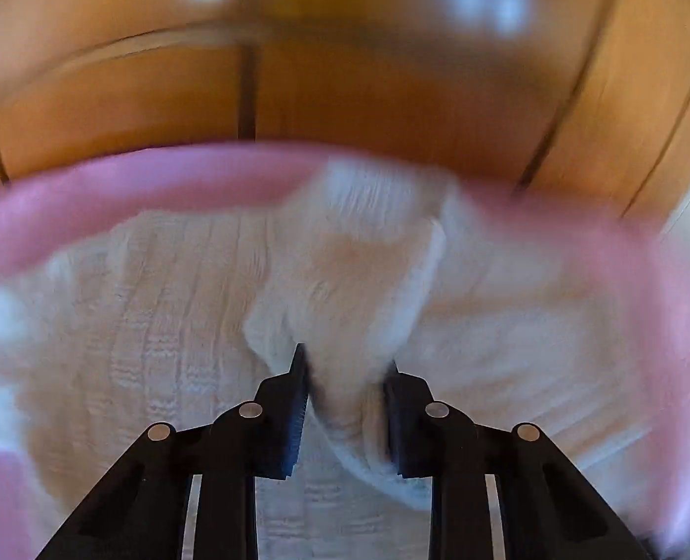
In terms of depth, which comes first from the camera: the surface at (x=288, y=132) or the surface at (x=238, y=294)?
Answer:
The surface at (x=238, y=294)
In terms of depth, which comes first from the camera: the surface at (x=198, y=272) or the surface at (x=144, y=167)?
Answer:
The surface at (x=198, y=272)
In terms of depth, which comes first from the camera: the surface at (x=532, y=115) or the surface at (x=566, y=341)?
Answer:
The surface at (x=566, y=341)
I'd like to know the distance between the surface at (x=288, y=132) and the surface at (x=144, y=167). In cm, please.
Answer:
14.3 centimetres
How far is the surface at (x=532, y=115) located from the surface at (x=198, y=272) in cm?
Answer:
38.5 centimetres
Camera distance of the surface at (x=323, y=33) in cm?
Answer:
19.6 centimetres
For the log: distance between the surface at (x=238, y=294) and the surface at (x=566, y=341) in cm?
Answer:
20.8 centimetres
